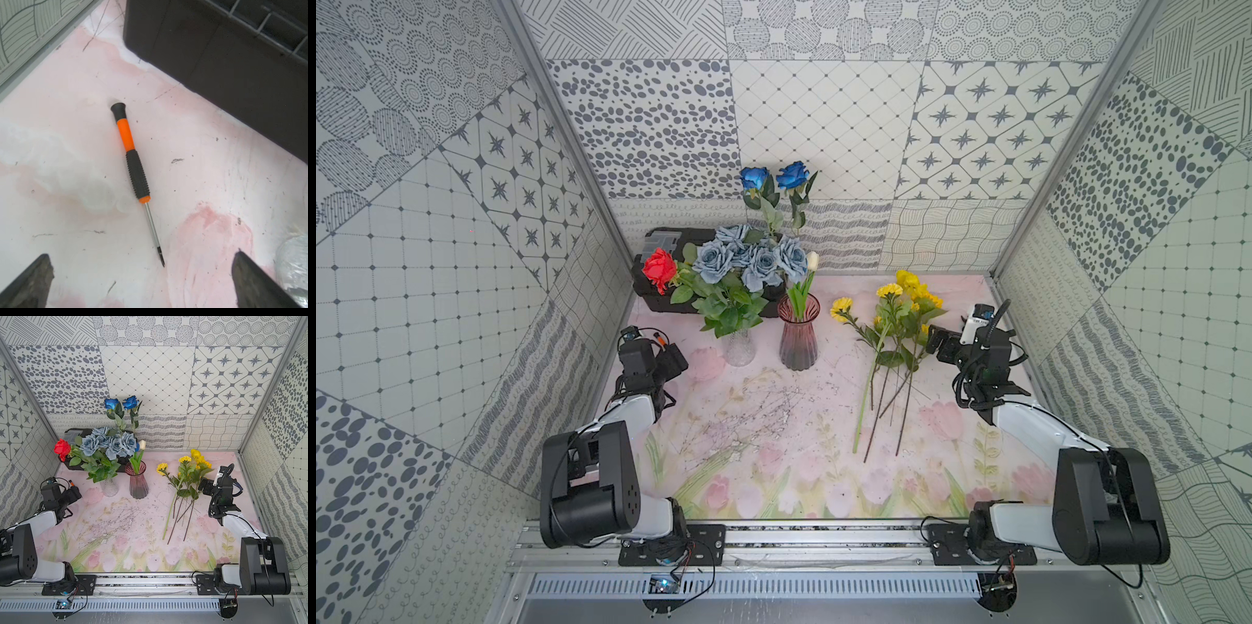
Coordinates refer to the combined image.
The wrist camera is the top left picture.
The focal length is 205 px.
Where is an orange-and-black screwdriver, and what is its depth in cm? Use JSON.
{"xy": [133, 161], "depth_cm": 19.0}
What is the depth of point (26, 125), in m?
0.189
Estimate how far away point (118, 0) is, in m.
0.298
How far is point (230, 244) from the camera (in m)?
0.192
